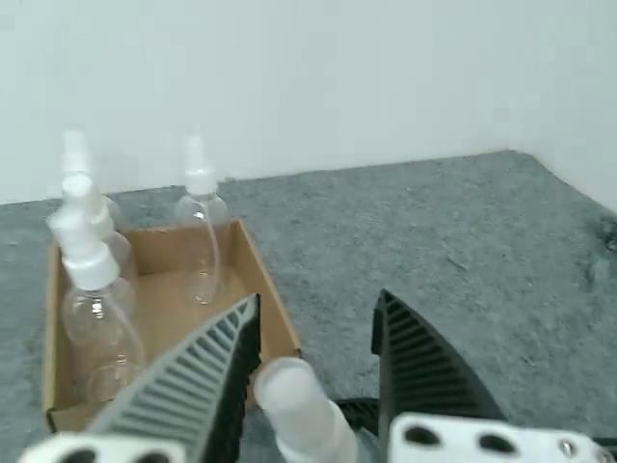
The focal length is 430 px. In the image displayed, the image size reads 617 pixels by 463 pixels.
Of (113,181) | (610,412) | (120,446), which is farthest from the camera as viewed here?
(113,181)

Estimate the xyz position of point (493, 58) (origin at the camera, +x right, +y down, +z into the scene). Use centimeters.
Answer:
(27.7, -26.4, 65.5)

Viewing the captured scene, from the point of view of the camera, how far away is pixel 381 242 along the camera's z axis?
21.57 inches

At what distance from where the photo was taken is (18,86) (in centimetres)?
45.7

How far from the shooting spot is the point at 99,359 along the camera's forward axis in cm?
33.7

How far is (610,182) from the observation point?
2.300ft

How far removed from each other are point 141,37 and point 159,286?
0.881ft

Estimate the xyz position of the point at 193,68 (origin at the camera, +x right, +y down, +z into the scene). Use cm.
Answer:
(-13.5, -19.4, 51.2)

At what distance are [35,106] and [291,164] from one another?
0.325 m

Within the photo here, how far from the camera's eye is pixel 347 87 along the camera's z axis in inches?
23.60

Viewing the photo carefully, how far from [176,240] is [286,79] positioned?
0.263 m

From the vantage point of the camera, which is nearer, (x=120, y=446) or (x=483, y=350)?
(x=120, y=446)

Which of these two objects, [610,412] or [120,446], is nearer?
[120,446]

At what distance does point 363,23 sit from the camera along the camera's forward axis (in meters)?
0.552

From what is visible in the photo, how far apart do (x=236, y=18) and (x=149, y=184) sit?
0.788 ft

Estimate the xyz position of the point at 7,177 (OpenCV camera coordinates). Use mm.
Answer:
(-355, -68, 514)

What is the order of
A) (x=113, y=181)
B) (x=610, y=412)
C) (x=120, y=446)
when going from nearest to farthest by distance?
(x=120, y=446) < (x=610, y=412) < (x=113, y=181)

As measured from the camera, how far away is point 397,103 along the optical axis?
0.647 m

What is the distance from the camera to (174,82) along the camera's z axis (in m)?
0.515

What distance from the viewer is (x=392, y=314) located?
0.387 ft

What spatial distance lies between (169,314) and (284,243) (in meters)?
0.165

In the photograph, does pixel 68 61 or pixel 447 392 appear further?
pixel 68 61

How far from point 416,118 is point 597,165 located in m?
0.316
